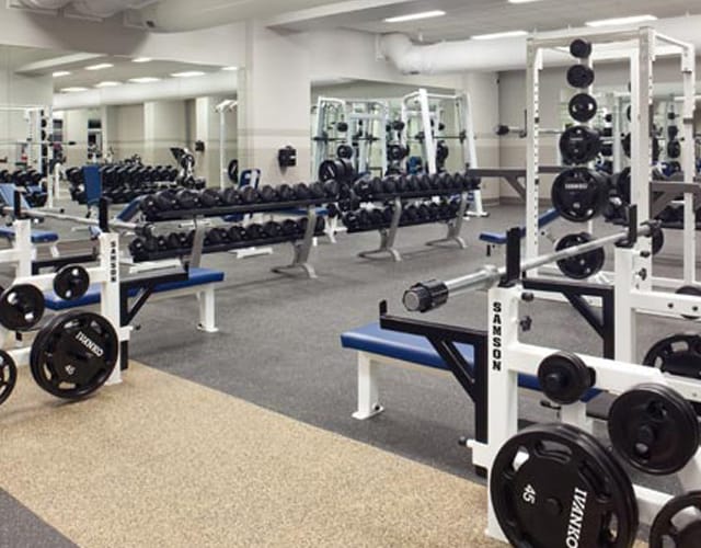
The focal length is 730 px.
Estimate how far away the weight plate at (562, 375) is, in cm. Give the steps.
Edges: (537, 377), (595, 377)
Actual size ≈ 14.0 cm
Size in pixels = 595 - 537 = 58 px
Depth = focal length · actual size / size in pixels = 730 · 14.0 / 58 = 176.2 cm
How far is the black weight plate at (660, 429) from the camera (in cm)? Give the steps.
Edges: (607, 429), (700, 429)
Actual size ≈ 20.4 cm
Size in pixels = 700 - 607 = 93 px
Depth = focal length · actual size / size in pixels = 730 · 20.4 / 93 = 160.1 cm
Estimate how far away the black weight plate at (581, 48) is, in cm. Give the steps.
Edges: (568, 49), (592, 49)
Actual size ≈ 13.3 cm
Size in pixels = 592 - 568 = 24 px
Depth = focal length · actual size / size in pixels = 730 · 13.3 / 24 = 404.5 cm
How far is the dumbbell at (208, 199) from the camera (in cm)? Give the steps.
Edges: (199, 198), (220, 198)
Actual size ≈ 15.1 cm
Size in pixels = 220 - 199 = 21 px
Depth = focal length · actual size / size in pixels = 730 · 15.1 / 21 = 524.9 cm
